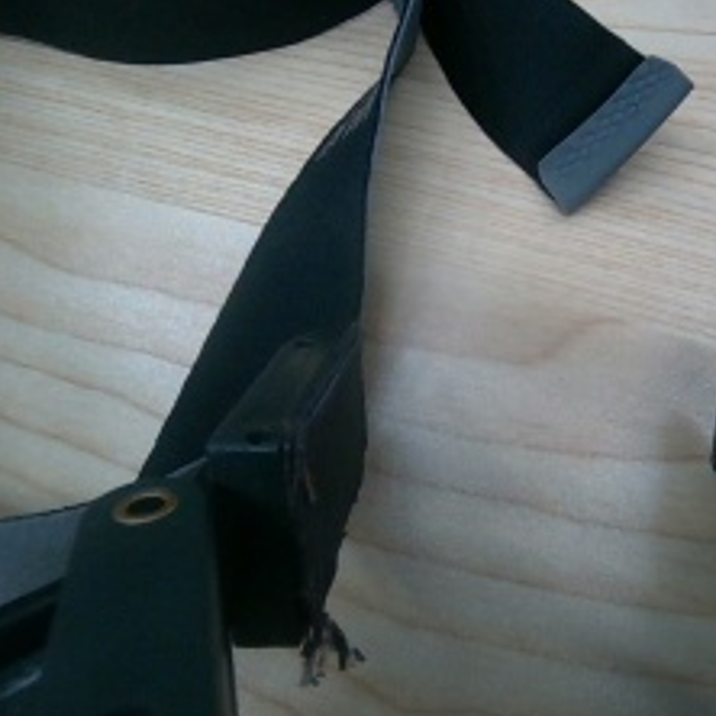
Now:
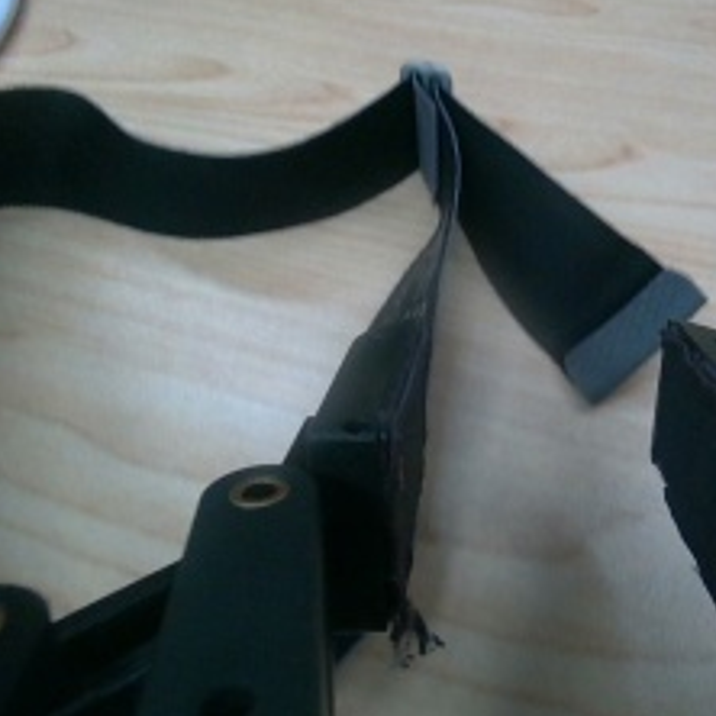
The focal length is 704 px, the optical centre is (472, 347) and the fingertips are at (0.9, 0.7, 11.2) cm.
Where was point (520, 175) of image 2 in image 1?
out of view
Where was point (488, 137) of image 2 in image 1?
out of view
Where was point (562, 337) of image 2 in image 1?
[533, 144]
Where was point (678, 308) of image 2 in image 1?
[661, 98]
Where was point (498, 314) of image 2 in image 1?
[465, 130]
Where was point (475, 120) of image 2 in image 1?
out of view
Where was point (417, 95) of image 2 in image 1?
out of view
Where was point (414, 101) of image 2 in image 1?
out of view
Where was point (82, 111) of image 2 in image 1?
out of view
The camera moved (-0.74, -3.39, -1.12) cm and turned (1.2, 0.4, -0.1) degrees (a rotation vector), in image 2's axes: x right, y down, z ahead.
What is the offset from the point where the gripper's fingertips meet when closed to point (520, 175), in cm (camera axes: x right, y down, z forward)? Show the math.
In image 1: out of view, so can't triangulate
Depth: about 14.3 cm
Right of the camera = (x - centre x) * depth / focal length = (520 - 472) * 14.3 / 704 = 1.0 cm
Down from the camera = (y - centre y) * depth / focal length = (175 - 347) * 14.3 / 704 = -3.5 cm
From the fingertips = (right, down, depth) - fingertips = (1.0, -3.5, 14.3) - (0.9, 0.7, 11.2) = (0.1, -4.2, 3.1) cm
Would closing now pinch that exact spot? no
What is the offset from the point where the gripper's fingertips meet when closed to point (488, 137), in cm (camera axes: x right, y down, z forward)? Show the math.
In image 1: out of view, so can't triangulate
Depth: about 14.3 cm
Right of the camera = (x - centre x) * depth / focal length = (488 - 472) * 14.3 / 704 = 0.3 cm
Down from the camera = (y - centre y) * depth / focal length = (137 - 347) * 14.3 / 704 = -4.3 cm
From the fingertips = (right, down, depth) - fingertips = (0.3, -4.3, 14.3) - (0.9, 0.7, 11.2) = (-0.6, -5.0, 3.1) cm
Would closing now pinch that exact spot? no
